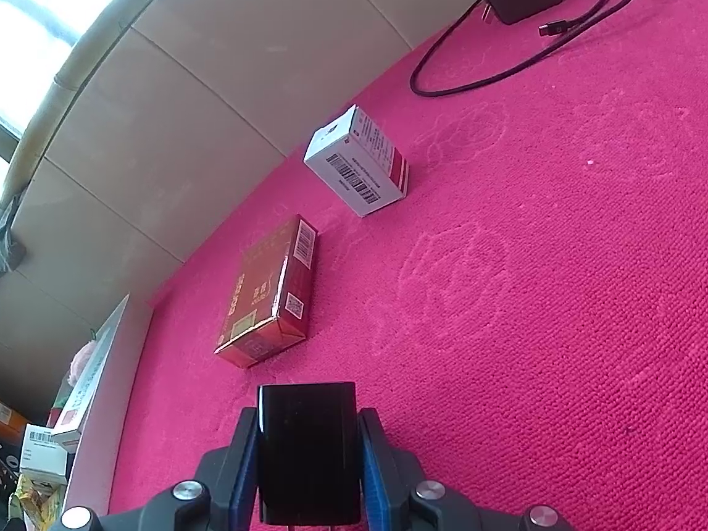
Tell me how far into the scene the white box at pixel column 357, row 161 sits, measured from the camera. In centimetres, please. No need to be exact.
18 centimetres
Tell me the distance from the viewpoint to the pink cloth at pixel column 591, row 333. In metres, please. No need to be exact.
0.09 metres
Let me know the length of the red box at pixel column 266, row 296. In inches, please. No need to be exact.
4 inches
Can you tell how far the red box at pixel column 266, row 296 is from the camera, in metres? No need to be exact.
0.20 metres
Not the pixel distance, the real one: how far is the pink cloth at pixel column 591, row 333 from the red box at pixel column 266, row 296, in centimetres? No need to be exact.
15 centimetres
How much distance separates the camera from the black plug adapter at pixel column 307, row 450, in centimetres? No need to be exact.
10 centimetres
